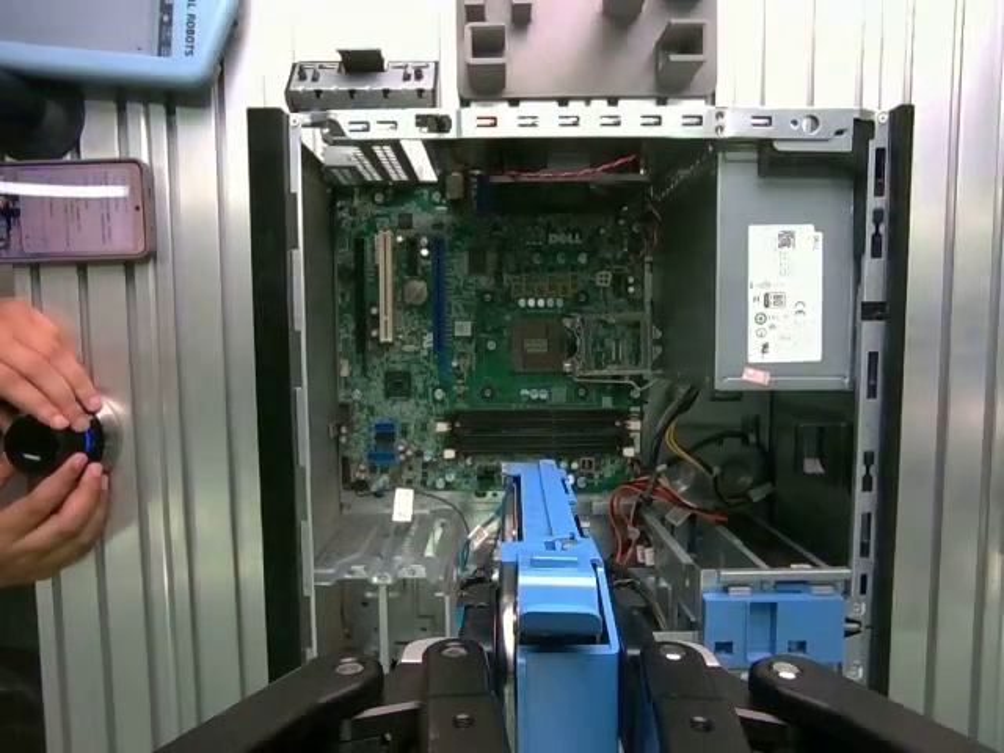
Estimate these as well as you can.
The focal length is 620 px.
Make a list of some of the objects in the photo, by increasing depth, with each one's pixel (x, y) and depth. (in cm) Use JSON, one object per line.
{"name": "metal bracket", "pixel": [830, 130], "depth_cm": 33.0}
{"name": "light blue tablet", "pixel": [137, 43], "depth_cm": 46.1}
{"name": "black RAM slot", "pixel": [360, 272], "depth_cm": 48.3}
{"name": "smartphone", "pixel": [63, 210], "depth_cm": 49.1}
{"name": "green motherboard", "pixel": [472, 341], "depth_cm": 49.2}
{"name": "black RAM slot", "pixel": [479, 432], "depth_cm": 49.2}

